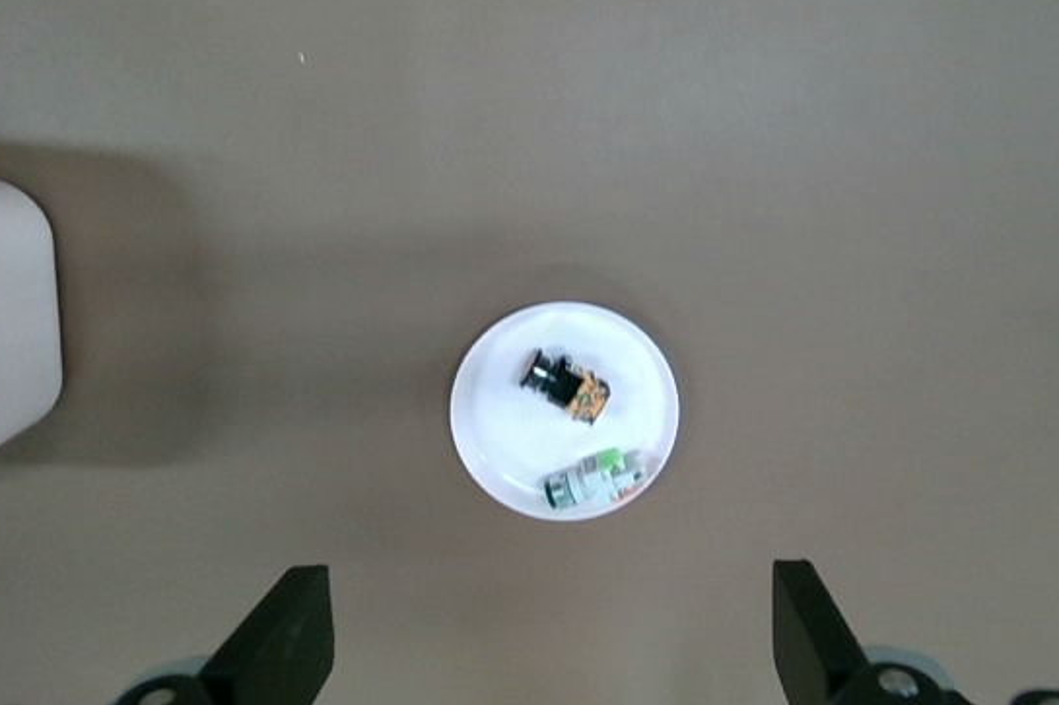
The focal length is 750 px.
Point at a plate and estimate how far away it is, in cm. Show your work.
Pixel: (496, 420)
Edge pixels: (485, 332), (643, 490)
Apparent size = sqrt((643 - 485)^2 + (490 - 332)^2) = 223 px
Actual size ≈ 18.2 cm
Distance from the camera = focal length * actual size / apparent size = 750 * 18.2 / 223 = 61.2 cm
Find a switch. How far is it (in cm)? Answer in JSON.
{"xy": [564, 383], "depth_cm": 59.3}
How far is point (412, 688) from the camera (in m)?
0.67
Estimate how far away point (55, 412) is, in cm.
60.9
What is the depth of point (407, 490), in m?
0.64
